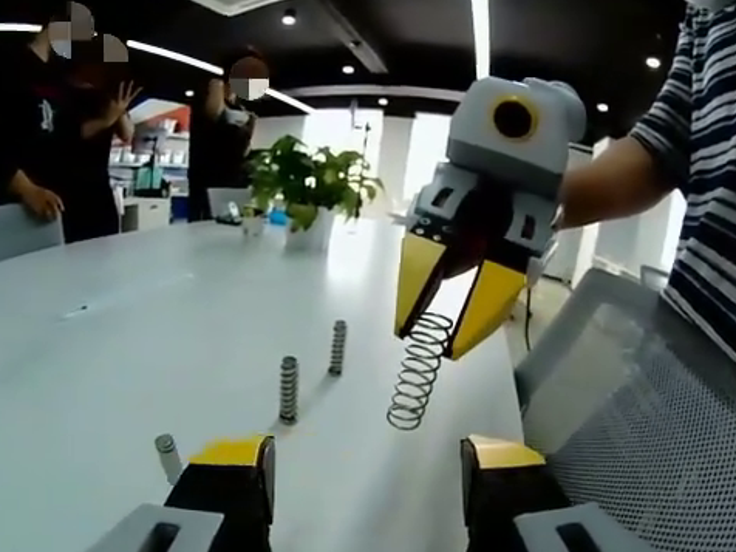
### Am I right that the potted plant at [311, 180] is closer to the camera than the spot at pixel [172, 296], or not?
no

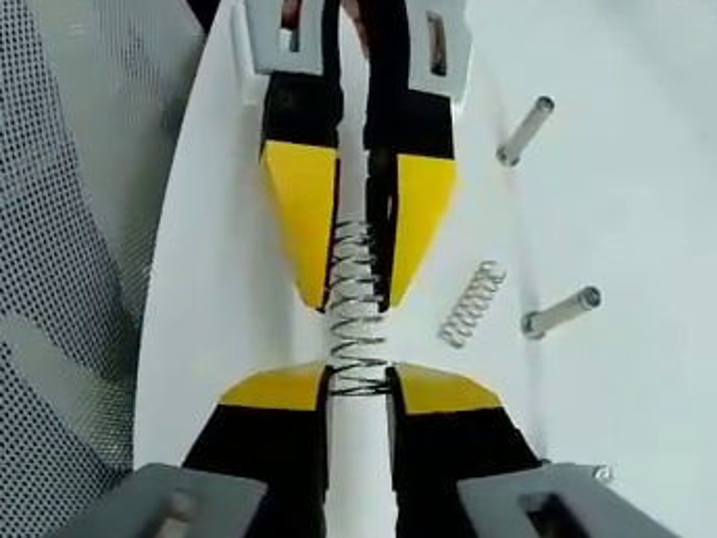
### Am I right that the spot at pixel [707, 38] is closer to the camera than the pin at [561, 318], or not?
no

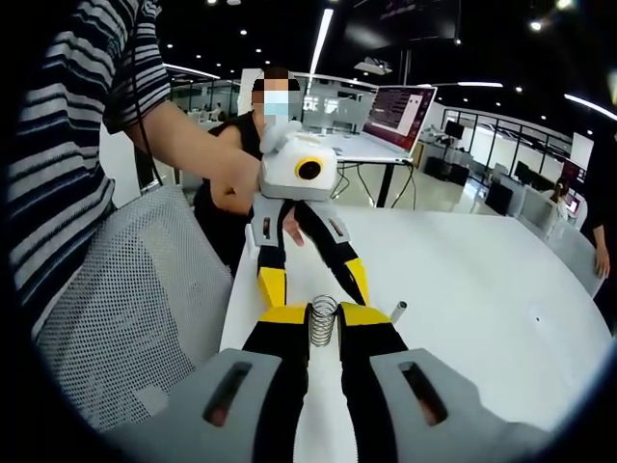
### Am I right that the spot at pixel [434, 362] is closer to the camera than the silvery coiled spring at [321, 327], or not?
yes

